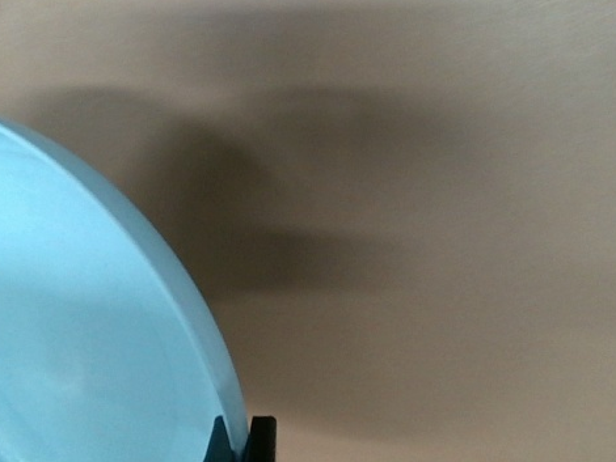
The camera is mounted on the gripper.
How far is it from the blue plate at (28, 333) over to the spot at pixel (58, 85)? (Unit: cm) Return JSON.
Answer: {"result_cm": 13.8}
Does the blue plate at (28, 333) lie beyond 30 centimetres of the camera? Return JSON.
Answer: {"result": false}
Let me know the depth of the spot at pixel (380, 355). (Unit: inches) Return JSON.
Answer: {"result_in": 11.0}
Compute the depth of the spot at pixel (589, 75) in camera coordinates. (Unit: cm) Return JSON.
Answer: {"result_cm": 21.3}
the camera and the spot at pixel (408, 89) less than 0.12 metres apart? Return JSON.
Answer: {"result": false}
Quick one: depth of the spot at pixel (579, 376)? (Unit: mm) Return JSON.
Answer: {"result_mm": 263}
